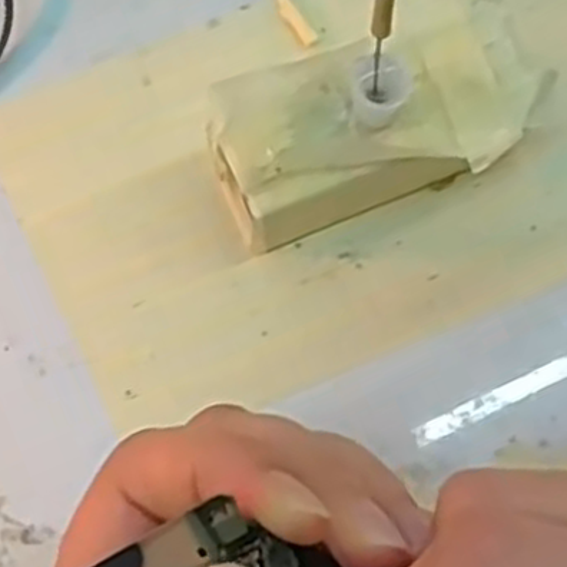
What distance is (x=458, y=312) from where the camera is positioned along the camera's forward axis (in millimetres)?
267

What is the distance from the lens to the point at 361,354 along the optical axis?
0.862ft

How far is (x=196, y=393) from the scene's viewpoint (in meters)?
0.260

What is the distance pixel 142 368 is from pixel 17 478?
4.2 centimetres

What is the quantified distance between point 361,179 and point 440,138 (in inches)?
0.87

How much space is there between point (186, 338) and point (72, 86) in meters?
0.081

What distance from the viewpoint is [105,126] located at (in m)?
0.278

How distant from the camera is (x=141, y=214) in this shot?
27.2cm

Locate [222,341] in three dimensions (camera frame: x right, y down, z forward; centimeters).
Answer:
(-1.6, 1.6, 26.4)

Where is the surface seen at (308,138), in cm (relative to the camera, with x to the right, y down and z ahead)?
(0.6, -3.6, 24.3)

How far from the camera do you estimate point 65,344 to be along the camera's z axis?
0.264 meters

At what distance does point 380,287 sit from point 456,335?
0.024 meters

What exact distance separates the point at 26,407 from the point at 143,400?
0.101 feet

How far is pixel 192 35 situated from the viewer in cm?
28.6

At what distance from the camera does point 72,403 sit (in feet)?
0.854

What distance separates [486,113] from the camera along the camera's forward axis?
0.242m

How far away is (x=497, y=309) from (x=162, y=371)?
0.304ft

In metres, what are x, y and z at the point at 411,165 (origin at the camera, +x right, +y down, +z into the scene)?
(0.032, -0.029, 0.243)
